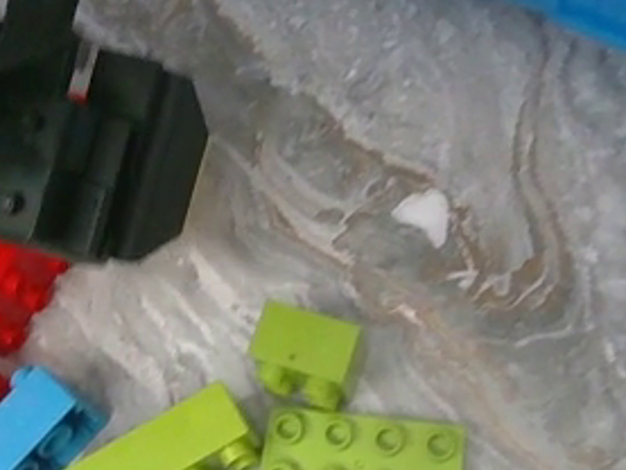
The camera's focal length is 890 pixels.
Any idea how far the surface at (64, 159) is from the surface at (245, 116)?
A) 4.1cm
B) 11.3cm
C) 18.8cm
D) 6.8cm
B
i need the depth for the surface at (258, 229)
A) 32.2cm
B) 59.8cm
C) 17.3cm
A
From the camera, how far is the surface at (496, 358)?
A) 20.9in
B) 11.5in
B
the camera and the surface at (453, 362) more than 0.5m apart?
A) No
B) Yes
A
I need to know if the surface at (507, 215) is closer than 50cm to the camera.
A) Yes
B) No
A
